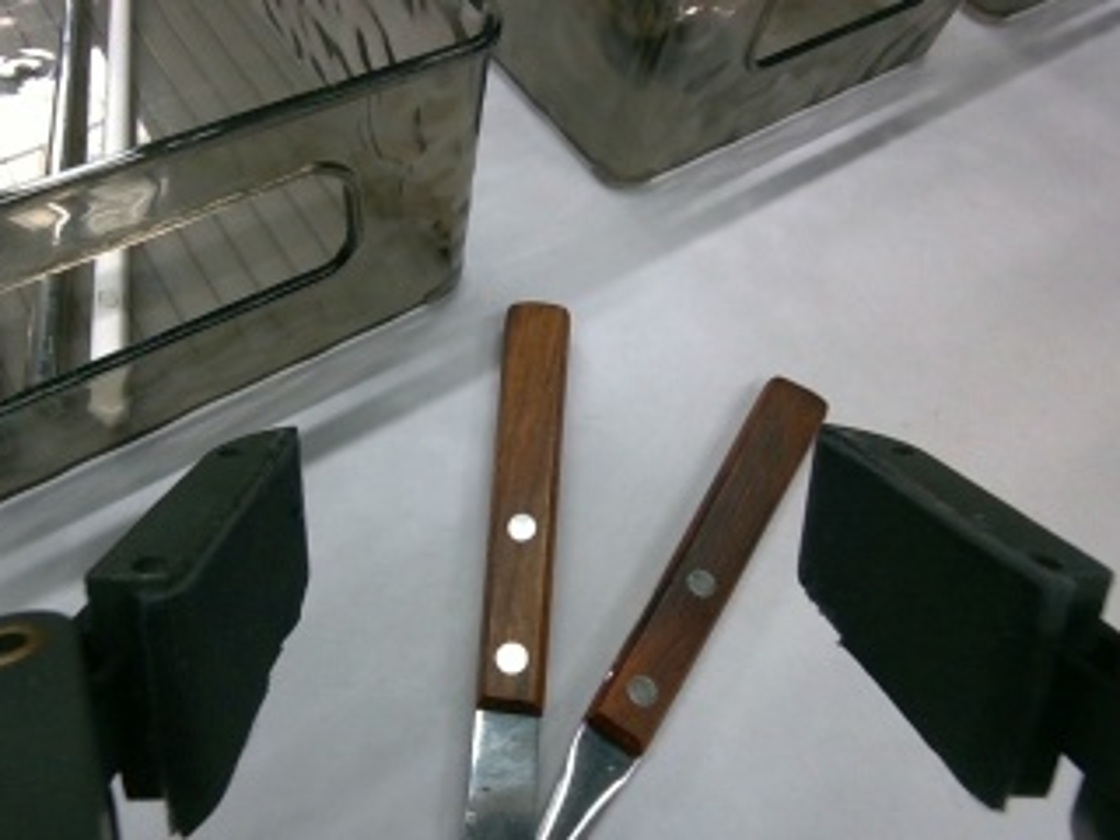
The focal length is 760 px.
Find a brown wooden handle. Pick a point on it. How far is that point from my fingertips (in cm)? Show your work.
Where the fingertips would meet: at (561, 472), depth ≈ 11.4 cm
Brown wooden handle: at (670, 635), depth ≈ 15.6 cm
Forward = object depth - fingertip depth = 15.6 - 11.4 = 4.2 cm
Right of the fingertips ≈ 2.6 cm
Down from the fingertips ≈ 3.6 cm
Straight-line distance = √(forward² + right² + down²) = √(4.2² + 2.6² + 3.6²) = 6.1 cm
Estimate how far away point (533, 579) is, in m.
0.158
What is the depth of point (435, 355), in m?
0.193
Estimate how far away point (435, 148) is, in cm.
15.2
